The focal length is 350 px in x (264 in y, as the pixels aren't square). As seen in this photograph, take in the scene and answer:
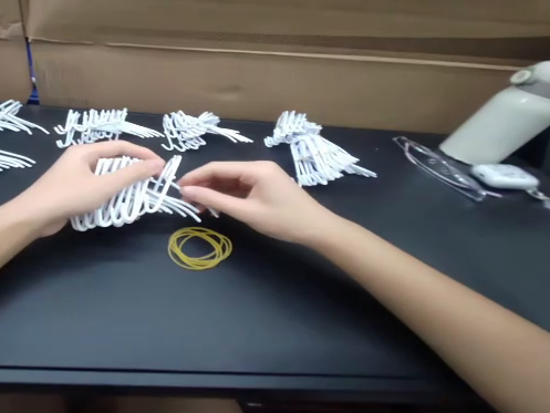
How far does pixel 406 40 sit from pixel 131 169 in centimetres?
43.2

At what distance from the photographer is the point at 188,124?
1.388ft

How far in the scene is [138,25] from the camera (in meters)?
0.340

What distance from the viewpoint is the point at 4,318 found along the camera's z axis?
0.774 feet

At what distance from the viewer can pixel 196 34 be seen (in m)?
0.377

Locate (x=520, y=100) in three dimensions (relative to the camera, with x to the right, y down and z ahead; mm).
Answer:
(285, -177, 519)

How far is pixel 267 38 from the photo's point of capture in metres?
0.411

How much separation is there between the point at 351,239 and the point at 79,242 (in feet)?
0.720

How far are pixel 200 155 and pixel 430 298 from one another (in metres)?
0.265

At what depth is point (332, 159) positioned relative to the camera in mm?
421

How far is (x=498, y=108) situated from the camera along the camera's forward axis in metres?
0.537

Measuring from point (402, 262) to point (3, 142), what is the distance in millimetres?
406

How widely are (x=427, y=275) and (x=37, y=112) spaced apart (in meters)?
0.504

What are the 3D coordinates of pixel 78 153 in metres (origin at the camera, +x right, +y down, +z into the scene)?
(-0.149, -0.049, 0.243)

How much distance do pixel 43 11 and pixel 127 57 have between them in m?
0.122

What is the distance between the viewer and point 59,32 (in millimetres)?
318

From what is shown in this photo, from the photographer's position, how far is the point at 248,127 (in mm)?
500

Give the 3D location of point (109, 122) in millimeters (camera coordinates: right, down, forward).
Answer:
(-191, -129, 375)
